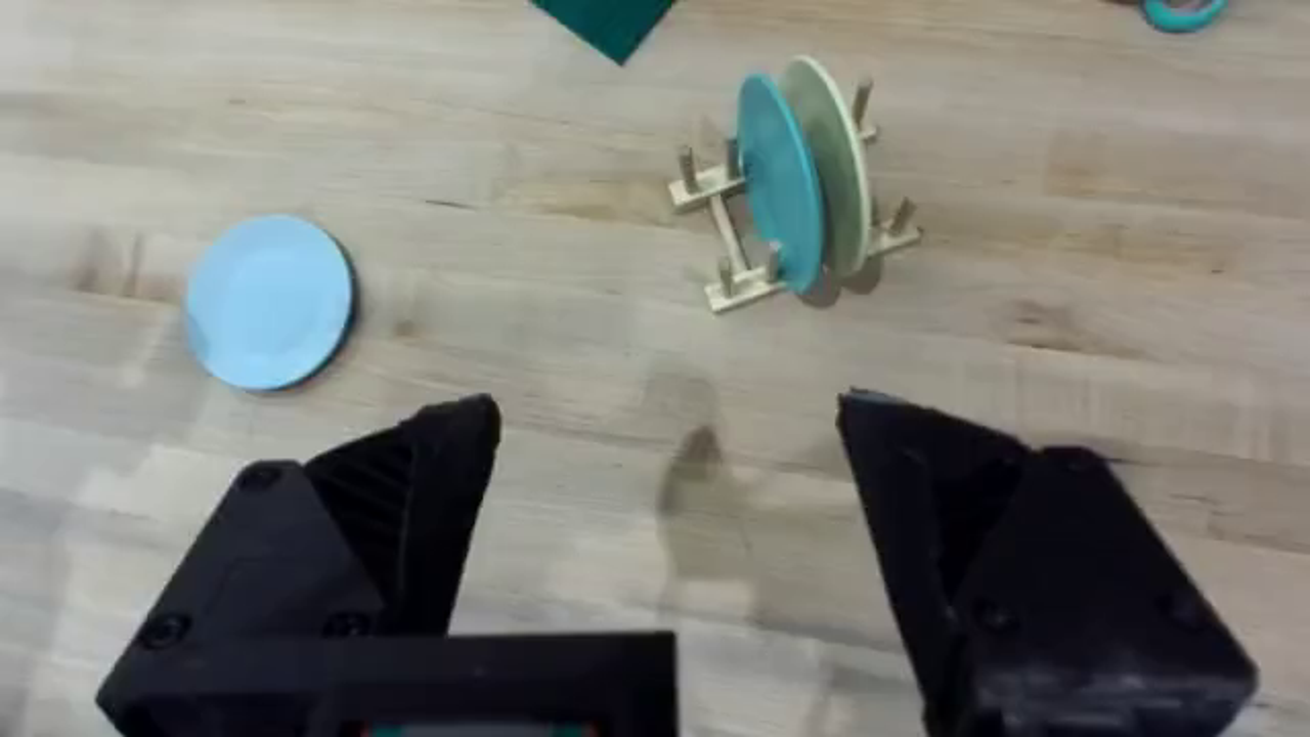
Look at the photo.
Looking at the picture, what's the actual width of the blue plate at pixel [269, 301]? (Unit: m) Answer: 0.119
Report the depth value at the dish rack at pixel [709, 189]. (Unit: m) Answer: 0.448
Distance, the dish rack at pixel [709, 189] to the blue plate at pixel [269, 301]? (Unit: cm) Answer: 29.3
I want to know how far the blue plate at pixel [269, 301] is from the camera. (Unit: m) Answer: 0.486
